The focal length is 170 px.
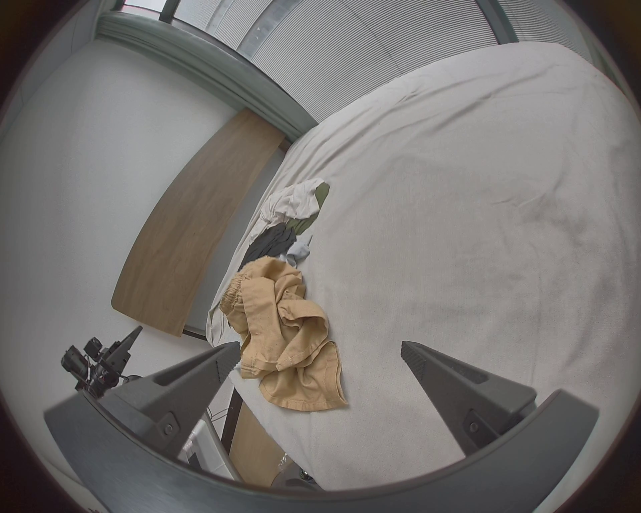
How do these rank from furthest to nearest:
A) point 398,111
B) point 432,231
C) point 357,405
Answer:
point 398,111 → point 432,231 → point 357,405

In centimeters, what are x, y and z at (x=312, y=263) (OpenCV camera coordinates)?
(-1.6, 1.3, 38.1)

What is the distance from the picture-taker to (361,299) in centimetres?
25.9

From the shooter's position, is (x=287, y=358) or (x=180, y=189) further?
(x=180, y=189)

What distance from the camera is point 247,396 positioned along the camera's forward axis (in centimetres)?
32.7

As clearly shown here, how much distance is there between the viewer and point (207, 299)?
82.1 cm

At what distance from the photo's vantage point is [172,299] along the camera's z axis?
0.668 m

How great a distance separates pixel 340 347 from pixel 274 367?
10.9 cm

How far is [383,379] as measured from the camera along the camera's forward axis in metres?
0.179

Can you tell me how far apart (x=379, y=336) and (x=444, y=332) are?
3.24 inches

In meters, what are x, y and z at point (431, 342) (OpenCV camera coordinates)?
(0.127, 0.096, 0.163)

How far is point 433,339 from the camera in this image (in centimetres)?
16.4

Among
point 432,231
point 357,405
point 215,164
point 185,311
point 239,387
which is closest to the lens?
point 357,405

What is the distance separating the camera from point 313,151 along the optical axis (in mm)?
735

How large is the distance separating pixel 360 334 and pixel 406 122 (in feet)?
1.695

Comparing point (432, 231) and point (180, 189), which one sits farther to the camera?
point (180, 189)

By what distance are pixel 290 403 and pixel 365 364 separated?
148 millimetres

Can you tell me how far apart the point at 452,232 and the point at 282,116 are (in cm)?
133.2

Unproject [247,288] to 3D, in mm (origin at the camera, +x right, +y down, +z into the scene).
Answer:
(-129, 55, 295)

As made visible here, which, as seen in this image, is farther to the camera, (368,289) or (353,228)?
(353,228)

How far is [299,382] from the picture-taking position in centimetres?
24.6

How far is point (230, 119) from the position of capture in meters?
0.970

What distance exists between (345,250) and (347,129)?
22.72 inches
